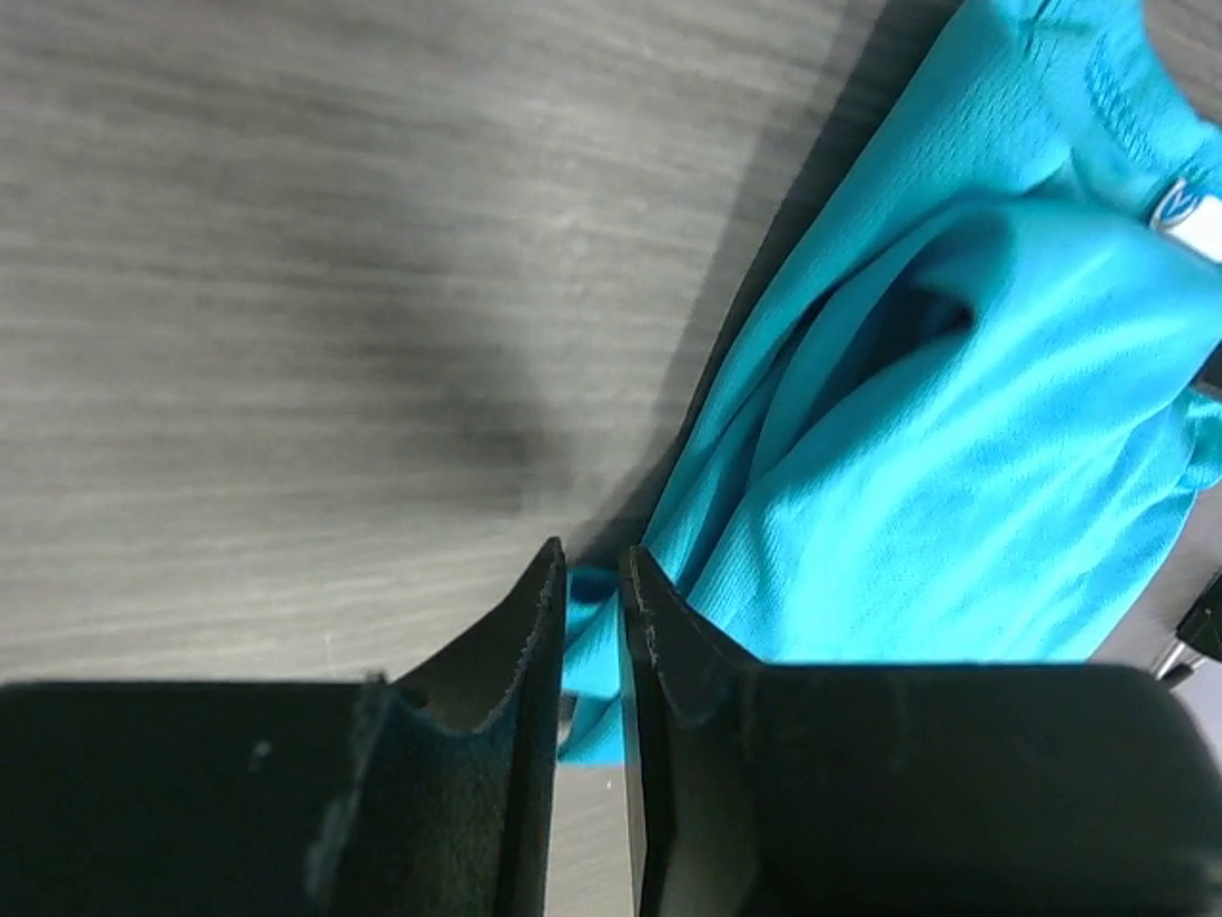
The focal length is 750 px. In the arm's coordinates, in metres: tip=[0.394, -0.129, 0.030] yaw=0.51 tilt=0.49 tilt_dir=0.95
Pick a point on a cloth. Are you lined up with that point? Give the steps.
Cloth: pixel (951, 449)
Spot straight below the gripper: (563, 505)
Error right in the image: about 0.085 m
Error up in the image: about 0.004 m
Image right, in the arm's axes = (cos(yaw), sin(yaw)) = (cos(0.51), sin(0.51)) = (0.873, 0.488)
Image up, in the arm's axes = (-sin(yaw), cos(yaw)) = (-0.488, 0.873)
Move = error right * image right + error up * image up = 0.085 * (0.873, 0.488) + 0.004 * (-0.488, 0.873) = (0.072, 0.045) m
Goal = tip + move = (0.394, -0.129) + (0.072, 0.045) = (0.466, -0.084) m
Distance to move = sqrt(0.072^2 + 0.045^2) = 0.085 m
Lined up (within 0.02 m)? 0.085 >= 0.02, so no
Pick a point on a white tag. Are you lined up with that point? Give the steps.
White tag: pixel (1186, 218)
Spot straight below the gripper: (563, 505)
Error right in the image: about 0.160 m
Error up in the image: about 0.042 m
Image right, in the arm's axes = (cos(yaw), sin(yaw)) = (cos(0.51), sin(0.51)) = (0.873, 0.488)
Image up, in the arm's axes = (-sin(yaw), cos(yaw)) = (-0.488, 0.873)
Move = error right * image right + error up * image up = 0.160 * (0.873, 0.488) + 0.042 * (-0.488, 0.873) = (0.119, 0.115) m
Goal = tip + move = (0.394, -0.129) + (0.119, 0.115) = (0.513, -0.014) m
Distance to move = sqrt(0.119^2 + 0.115^2) = 0.165 m
Lined up (within 0.02 m)? 0.165 >= 0.02, so no
